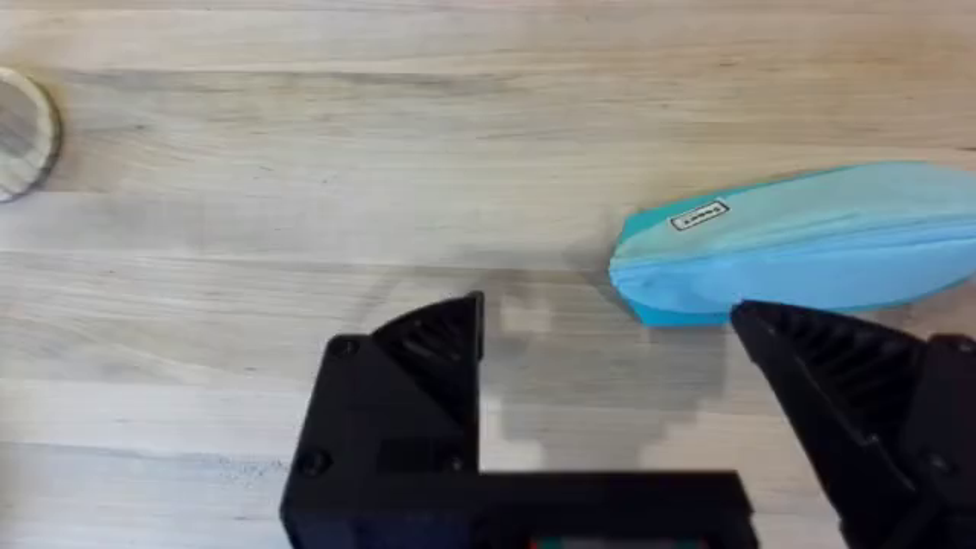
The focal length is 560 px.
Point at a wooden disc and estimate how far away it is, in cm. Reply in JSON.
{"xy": [23, 136], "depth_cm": 41.6}
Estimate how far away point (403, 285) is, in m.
0.393
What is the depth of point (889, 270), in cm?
29.4
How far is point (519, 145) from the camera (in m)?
0.399
